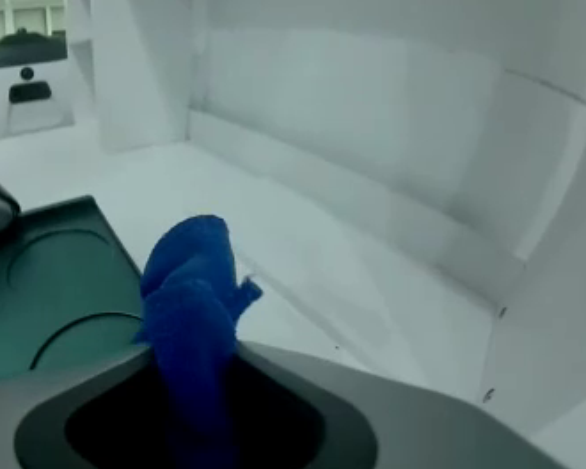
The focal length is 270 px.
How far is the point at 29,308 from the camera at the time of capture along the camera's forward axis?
0.115 metres

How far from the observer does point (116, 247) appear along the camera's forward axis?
179mm

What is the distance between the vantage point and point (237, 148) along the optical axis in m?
0.521

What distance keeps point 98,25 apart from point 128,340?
1.775 ft

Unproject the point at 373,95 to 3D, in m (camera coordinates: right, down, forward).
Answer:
(0.124, -0.194, 0.368)

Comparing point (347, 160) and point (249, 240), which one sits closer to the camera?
point (249, 240)

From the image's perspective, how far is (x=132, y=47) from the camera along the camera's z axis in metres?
0.387

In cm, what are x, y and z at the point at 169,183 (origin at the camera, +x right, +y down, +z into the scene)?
(-20.5, -8.6, 41.4)

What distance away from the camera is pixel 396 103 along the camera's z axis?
1.163 feet

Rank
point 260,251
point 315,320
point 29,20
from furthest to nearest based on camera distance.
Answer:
point 29,20 → point 260,251 → point 315,320

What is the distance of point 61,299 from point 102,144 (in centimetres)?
45.8

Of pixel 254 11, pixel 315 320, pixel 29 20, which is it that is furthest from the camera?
pixel 29 20

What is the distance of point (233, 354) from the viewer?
95 mm

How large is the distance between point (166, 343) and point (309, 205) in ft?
1.236

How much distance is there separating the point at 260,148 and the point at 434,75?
0.999 ft

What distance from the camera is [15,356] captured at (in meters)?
0.090

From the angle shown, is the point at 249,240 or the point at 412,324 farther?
the point at 249,240

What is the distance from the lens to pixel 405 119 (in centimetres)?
35.6

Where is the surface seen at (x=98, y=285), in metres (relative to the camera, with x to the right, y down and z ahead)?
(-0.129, 0.038, 0.150)

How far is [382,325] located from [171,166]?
439mm

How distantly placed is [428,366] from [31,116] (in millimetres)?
1287

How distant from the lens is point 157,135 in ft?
1.755

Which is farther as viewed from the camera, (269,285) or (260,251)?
(260,251)
